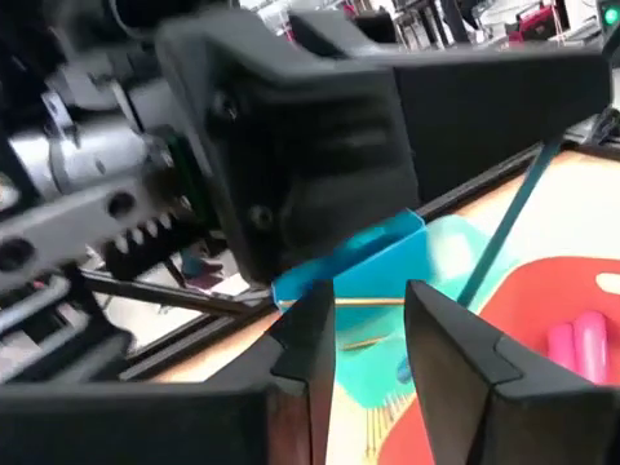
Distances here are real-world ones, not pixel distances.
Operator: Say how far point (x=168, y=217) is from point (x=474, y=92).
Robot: 7.3 cm
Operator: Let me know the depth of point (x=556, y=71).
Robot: 7.4 cm
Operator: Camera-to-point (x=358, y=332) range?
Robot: 45.5 cm
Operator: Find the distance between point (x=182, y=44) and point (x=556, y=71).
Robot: 7.0 cm
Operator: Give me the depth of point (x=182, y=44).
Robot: 8.1 cm
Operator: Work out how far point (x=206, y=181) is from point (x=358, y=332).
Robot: 39.1 cm
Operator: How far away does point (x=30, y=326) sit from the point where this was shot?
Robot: 8.3 cm
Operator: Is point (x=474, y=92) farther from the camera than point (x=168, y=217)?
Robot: no
